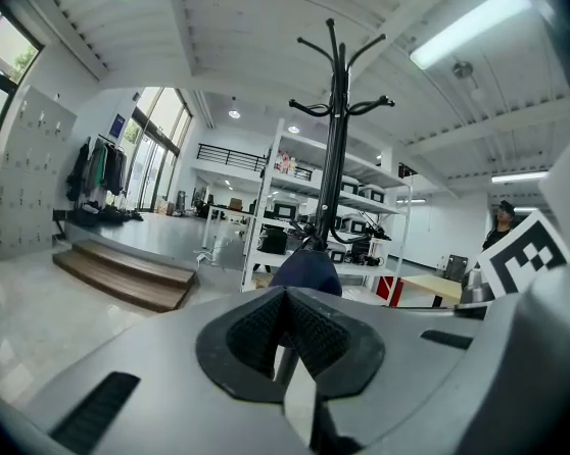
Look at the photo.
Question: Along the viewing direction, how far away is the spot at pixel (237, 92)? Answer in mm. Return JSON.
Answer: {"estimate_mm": 1540}

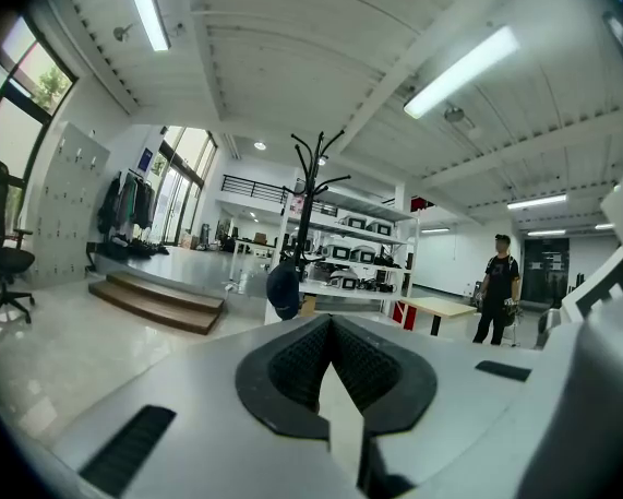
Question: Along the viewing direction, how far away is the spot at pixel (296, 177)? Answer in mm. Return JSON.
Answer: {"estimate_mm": 1740}

